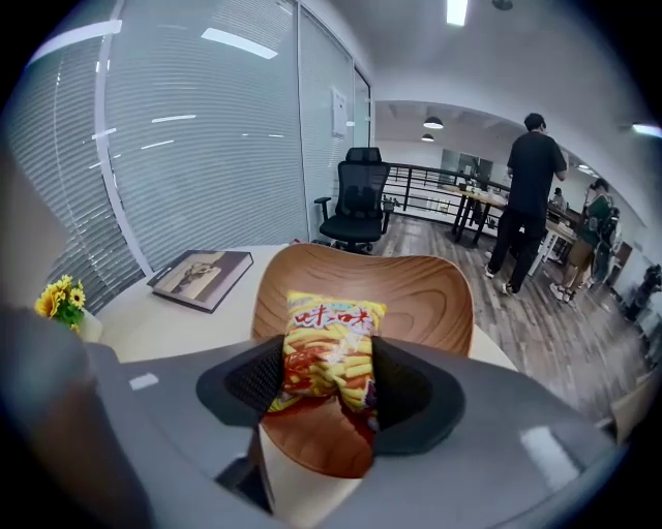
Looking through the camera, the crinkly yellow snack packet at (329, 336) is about 8.5 cm away.
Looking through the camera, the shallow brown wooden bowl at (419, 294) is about 18.6 cm away.
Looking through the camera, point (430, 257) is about 18.4 cm away.
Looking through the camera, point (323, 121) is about 105.8 cm away.
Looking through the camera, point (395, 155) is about 284.8 cm away.
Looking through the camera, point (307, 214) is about 126.4 cm away.
